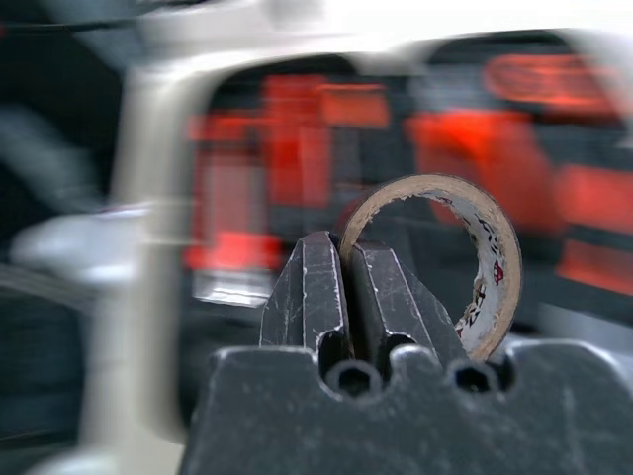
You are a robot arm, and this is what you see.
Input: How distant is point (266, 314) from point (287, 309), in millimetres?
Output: 5 mm
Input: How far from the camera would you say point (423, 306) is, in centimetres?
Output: 6.7 cm
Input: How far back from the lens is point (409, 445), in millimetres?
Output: 42 mm
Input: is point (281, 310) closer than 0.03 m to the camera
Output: No
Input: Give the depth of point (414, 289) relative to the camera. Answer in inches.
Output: 2.8 in
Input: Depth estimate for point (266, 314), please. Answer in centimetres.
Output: 7.1 cm
